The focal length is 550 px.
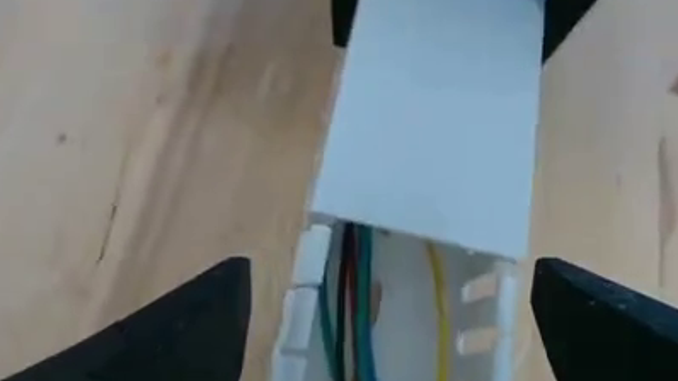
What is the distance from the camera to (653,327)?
73mm

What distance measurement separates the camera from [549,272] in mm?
99

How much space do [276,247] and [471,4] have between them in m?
0.09

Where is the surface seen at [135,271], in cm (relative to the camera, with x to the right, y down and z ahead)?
(-6.2, 2.5, 16.7)

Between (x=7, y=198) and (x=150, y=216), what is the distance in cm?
4.3

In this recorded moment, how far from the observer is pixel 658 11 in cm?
24.8

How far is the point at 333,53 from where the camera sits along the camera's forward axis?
0.676ft

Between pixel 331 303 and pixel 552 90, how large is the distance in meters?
0.13

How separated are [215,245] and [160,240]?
0.02 meters

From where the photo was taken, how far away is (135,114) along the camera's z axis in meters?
0.18

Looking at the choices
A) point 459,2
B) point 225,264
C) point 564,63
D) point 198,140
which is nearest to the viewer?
point 225,264

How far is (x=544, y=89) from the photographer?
0.22 meters

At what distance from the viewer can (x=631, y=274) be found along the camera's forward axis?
20.4 centimetres

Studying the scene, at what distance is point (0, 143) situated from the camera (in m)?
0.17

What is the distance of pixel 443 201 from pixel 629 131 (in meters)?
0.13

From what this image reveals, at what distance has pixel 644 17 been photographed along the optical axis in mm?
245

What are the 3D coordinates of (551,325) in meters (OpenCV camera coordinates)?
(0.035, 0.022, 0.091)

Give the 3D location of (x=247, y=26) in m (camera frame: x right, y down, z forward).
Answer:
(-0.034, -0.060, 0.202)

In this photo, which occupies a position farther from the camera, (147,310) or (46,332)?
(46,332)

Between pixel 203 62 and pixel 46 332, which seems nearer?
pixel 46 332

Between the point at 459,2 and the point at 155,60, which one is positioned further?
the point at 155,60

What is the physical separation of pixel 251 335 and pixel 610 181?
148 millimetres

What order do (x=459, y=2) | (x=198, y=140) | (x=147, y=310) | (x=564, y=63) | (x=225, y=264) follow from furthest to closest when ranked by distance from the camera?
(x=564, y=63), (x=198, y=140), (x=459, y=2), (x=225, y=264), (x=147, y=310)
